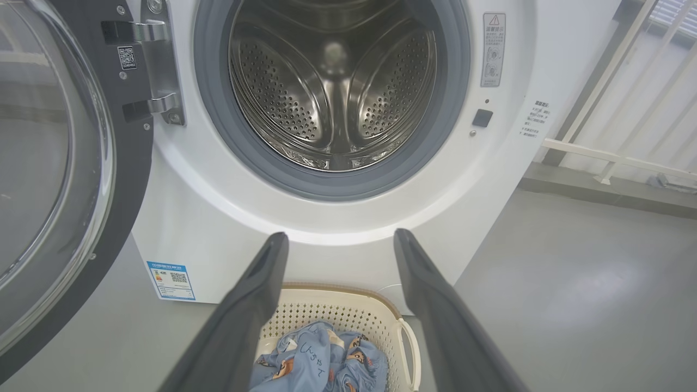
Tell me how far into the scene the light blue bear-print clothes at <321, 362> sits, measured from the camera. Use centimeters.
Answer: 40.4 centimeters
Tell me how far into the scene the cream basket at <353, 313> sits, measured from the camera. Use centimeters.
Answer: 49.8 centimeters
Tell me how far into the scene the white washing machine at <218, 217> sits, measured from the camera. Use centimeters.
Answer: 39.9 centimeters
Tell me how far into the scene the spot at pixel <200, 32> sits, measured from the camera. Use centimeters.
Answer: 27.1 centimeters
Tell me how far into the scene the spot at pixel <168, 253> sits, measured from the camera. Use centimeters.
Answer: 43.7 centimeters
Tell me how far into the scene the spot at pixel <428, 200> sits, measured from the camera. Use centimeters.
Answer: 41.9 centimeters
